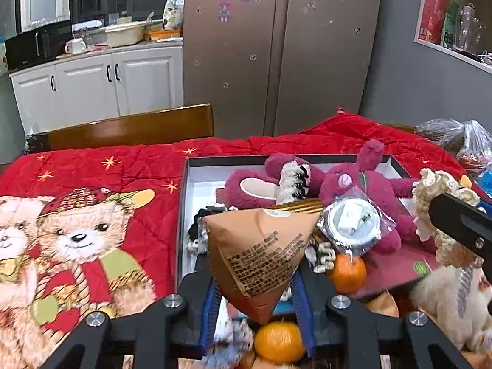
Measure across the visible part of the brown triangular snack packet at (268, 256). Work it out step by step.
Actual span ≈ 3.9 cm
Edge pixels: (261, 208), (275, 304)
Span in pixels = √((275 − 261)² + (304 − 208)²) = 97 px
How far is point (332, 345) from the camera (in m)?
0.065
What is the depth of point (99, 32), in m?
1.328
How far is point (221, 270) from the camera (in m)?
0.091
